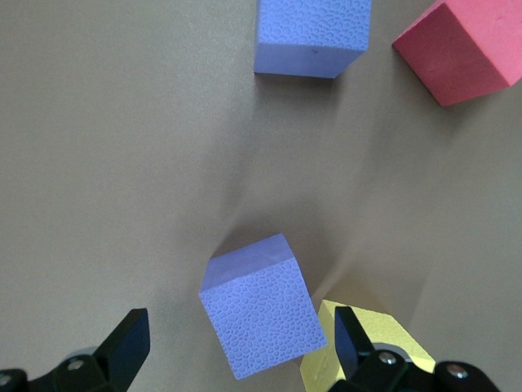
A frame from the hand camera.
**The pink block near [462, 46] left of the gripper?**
no

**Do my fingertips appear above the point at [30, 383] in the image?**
yes

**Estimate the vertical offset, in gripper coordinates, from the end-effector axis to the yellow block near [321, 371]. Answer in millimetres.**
down: 67 mm

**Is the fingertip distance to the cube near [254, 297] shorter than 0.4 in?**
no

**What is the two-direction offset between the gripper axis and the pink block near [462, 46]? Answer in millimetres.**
right: 128 mm and up: 144 mm

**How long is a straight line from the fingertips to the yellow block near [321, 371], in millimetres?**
approx. 96 mm

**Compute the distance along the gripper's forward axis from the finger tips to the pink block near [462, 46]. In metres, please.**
approx. 0.035 m

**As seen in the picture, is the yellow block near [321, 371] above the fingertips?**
no

